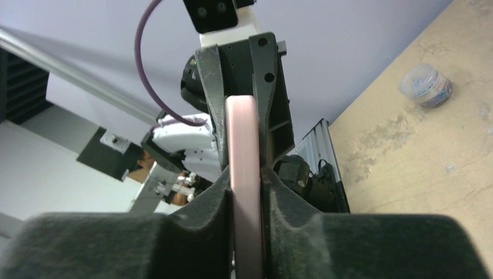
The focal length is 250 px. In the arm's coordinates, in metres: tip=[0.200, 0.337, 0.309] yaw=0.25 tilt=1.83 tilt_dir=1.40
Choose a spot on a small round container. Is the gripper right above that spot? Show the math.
Small round container: at (425, 85)
Where the gripper would land: below the picture
Gap right in the picture ≈ 0.152 m
Gap up in the picture ≈ 0.272 m
Picture right, in the arm's axes = (cos(yaw), sin(yaw)) = (cos(0.25), sin(0.25)) = (0.969, 0.247)
Picture up, in the arm's axes = (-sin(yaw), cos(yaw)) = (-0.247, 0.969)
Move = gap right * picture right + gap up * picture up = 0.152 * (0.969, 0.247) + 0.272 * (-0.247, 0.969) = (0.080, 0.301) m
Target = tip + move = (0.200, 0.337) + (0.080, 0.301) = (0.280, 0.638) m
Distance to move = sqrt(0.080^2 + 0.301^2) = 0.311 m
Lined up (within 0.02 m)? 0.311 >= 0.02, so no
